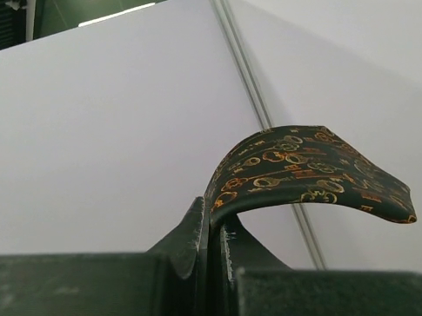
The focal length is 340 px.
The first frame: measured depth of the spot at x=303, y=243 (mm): 1032
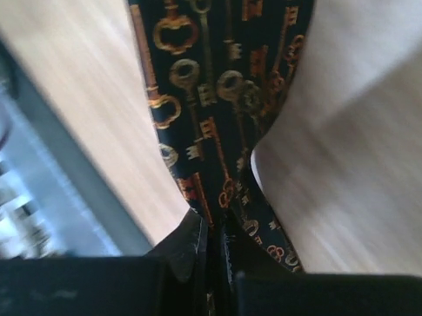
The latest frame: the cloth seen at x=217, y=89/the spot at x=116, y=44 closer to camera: cloth seen at x=217, y=89
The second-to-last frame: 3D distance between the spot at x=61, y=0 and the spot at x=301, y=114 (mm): 2091
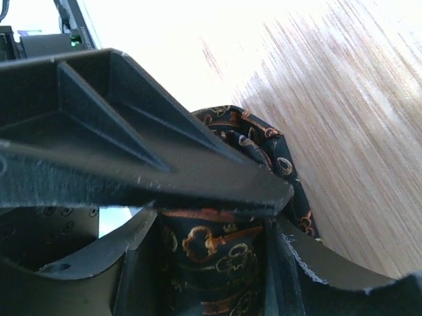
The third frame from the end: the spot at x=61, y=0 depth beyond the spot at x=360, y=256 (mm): 1377
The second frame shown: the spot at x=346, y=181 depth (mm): 135
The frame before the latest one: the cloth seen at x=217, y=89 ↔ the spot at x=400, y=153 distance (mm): 68
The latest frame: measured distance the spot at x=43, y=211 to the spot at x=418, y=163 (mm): 130
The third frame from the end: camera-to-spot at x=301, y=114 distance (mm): 816
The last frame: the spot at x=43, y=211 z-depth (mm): 132
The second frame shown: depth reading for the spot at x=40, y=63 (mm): 300
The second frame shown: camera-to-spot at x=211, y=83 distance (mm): 92
